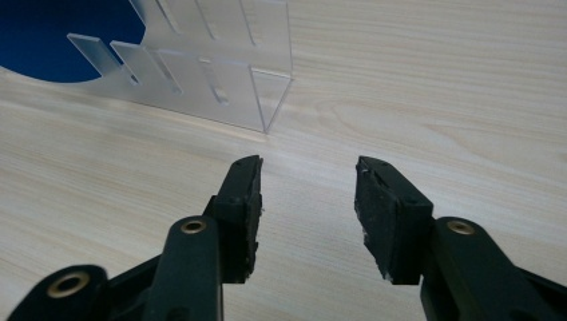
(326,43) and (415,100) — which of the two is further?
(326,43)

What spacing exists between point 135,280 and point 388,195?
6.4 cm

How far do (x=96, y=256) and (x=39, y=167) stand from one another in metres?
0.102

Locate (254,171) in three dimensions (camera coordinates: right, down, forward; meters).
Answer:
(-0.009, 0.004, 0.093)

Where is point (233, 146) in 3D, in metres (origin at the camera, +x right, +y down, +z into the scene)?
(-0.038, -0.010, 0.222)

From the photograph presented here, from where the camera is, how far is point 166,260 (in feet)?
0.194

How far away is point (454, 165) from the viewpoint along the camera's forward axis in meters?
0.197

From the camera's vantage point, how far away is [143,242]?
189 millimetres

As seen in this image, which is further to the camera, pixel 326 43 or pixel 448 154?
pixel 326 43

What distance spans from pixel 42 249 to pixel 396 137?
0.842 ft

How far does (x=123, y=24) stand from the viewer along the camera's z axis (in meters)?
0.246

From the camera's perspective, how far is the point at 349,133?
0.218 meters

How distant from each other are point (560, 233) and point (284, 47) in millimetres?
217

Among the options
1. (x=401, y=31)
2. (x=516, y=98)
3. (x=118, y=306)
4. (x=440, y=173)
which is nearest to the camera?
(x=118, y=306)

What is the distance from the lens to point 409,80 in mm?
240

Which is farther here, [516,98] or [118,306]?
[516,98]

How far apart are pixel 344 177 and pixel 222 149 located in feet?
0.304

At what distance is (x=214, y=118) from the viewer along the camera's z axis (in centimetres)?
23.1

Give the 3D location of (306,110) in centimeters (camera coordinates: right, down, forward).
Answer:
(1.9, -4.0, 23.3)

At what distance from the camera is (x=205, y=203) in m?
0.198

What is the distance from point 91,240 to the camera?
0.193 metres

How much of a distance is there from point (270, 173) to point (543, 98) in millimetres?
214

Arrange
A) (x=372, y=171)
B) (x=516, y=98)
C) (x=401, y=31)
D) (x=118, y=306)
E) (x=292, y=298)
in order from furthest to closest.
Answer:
1. (x=401, y=31)
2. (x=516, y=98)
3. (x=292, y=298)
4. (x=372, y=171)
5. (x=118, y=306)
